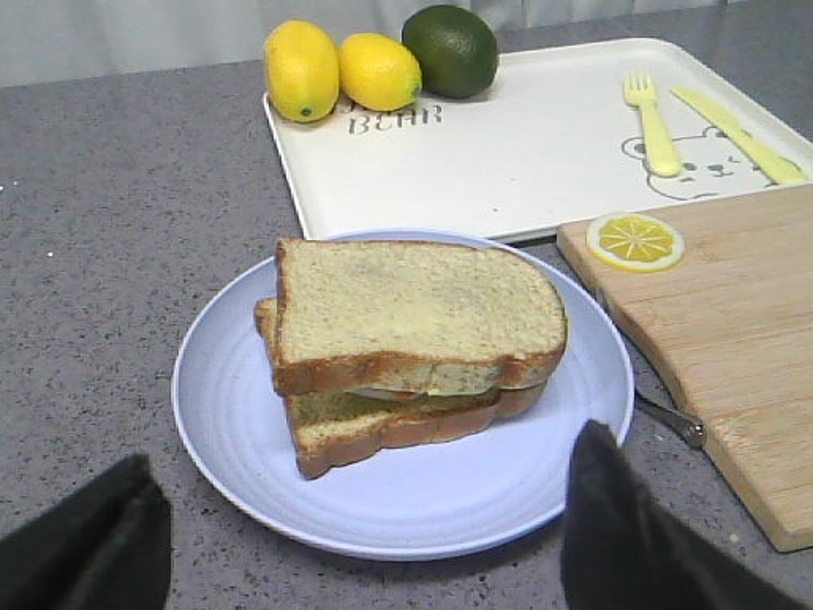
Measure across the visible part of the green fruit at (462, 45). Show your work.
Actual size ~ 6.1 cm
Edge pixels: (421, 65), (490, 32)
Apparent size = sqrt((490 - 421)**2 + (65 - 32)**2) = 76 px
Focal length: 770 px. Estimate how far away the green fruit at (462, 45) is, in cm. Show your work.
Depth = focal length * actual size / apparent size = 770 * 6.1 / 76 = 61.8 cm
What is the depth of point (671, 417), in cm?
38.7
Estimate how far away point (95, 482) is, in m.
0.10
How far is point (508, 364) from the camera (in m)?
0.35
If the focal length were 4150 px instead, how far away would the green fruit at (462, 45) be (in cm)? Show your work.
Depth = focal length * actual size / apparent size = 4150 * 6.1 / 76 = 333.1 cm
